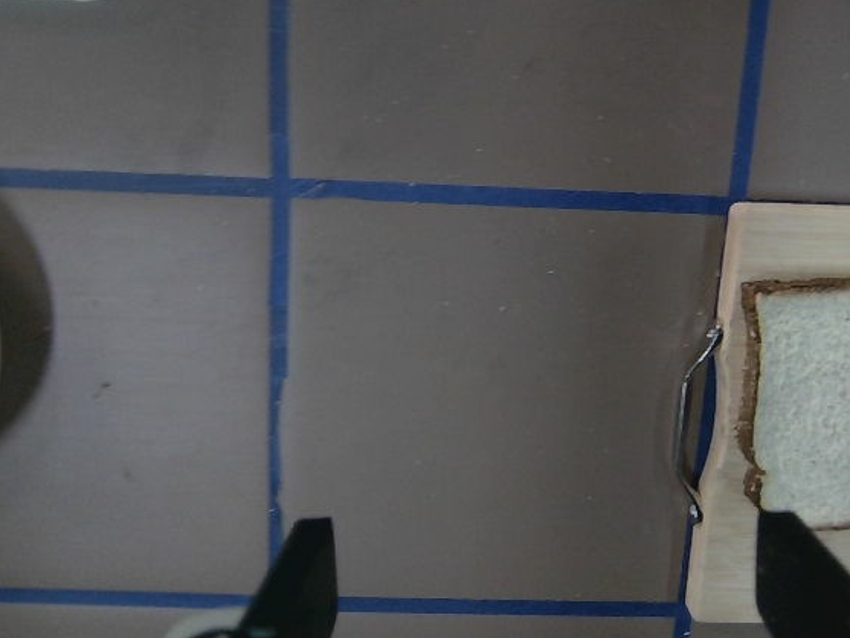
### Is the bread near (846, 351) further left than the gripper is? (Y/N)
N

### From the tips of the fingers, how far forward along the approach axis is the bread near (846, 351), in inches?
8.1 inches

